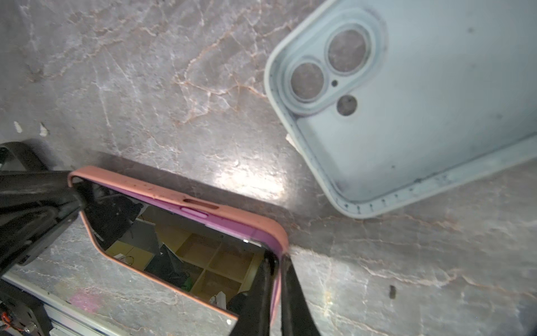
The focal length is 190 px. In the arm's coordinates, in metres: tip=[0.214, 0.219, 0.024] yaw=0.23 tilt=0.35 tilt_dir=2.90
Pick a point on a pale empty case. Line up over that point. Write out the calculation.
Pale empty case: at (435, 101)
Spot straight below the gripper: (274, 266)
Offset right in the picture ≈ 0.058 m
Offset up in the picture ≈ 0.075 m
Picture right, in the arm's axes = (cos(yaw), sin(yaw)) = (cos(0.23), sin(0.23)) = (0.974, 0.228)
Picture up, in the arm's axes = (-sin(yaw), cos(yaw)) = (-0.228, 0.974)
Move = offset right × picture right + offset up × picture up = 0.058 × (0.974, 0.228) + 0.075 × (-0.228, 0.974) = (0.039, 0.086) m
Goal = tip + move = (0.214, 0.219) + (0.039, 0.086) = (0.253, 0.305) m
Distance to move = √(0.039² + 0.086²) = 0.094 m
Already lined up (within 0.02 m)? 0.094 ≥ 0.02, so no
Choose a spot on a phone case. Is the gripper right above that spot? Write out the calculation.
Phone case: at (130, 183)
Spot straight below the gripper: (274, 266)
Offset right in the picture ≈ -0.093 m
Offset up in the picture ≈ 0.029 m
Picture right, in the arm's axes = (cos(yaw), sin(yaw)) = (cos(0.23), sin(0.23)) = (0.974, 0.228)
Picture up, in the arm's axes = (-sin(yaw), cos(yaw)) = (-0.228, 0.974)
Move = offset right × picture right + offset up × picture up = -0.093 × (0.974, 0.228) + 0.029 × (-0.228, 0.974) = (-0.097, 0.007) m
Goal = tip + move = (0.214, 0.219) + (-0.097, 0.007) = (0.117, 0.226) m
Distance to move = √((-0.097)² + 0.007²) = 0.097 m
Lined up (within 0.02 m)? 0.097 ≥ 0.02, so no
